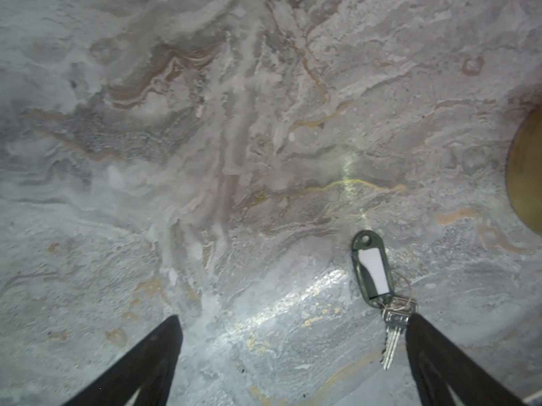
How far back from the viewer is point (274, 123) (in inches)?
5.97

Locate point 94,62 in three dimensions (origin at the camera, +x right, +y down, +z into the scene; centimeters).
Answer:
(-11.4, -8.7, 15.9)

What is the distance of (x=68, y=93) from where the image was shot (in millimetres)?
163

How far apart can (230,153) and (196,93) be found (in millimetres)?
42

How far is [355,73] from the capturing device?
14.2 cm

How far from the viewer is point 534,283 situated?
14.6 cm

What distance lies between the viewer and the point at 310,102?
147mm

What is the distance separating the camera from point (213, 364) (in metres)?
0.177

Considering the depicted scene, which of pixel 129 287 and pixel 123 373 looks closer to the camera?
pixel 123 373

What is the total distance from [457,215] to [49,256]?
288 mm

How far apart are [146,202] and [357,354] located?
0.599 ft

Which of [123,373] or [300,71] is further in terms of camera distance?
[300,71]

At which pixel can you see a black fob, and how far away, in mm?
(372, 271), 151 mm

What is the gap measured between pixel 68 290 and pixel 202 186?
0.121 meters

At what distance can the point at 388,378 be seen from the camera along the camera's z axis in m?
0.164

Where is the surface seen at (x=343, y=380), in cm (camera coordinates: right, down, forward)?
(5.5, 12.4, 16.8)

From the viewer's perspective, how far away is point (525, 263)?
0.475 ft

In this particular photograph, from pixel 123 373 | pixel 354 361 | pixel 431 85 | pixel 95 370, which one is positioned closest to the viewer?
pixel 123 373
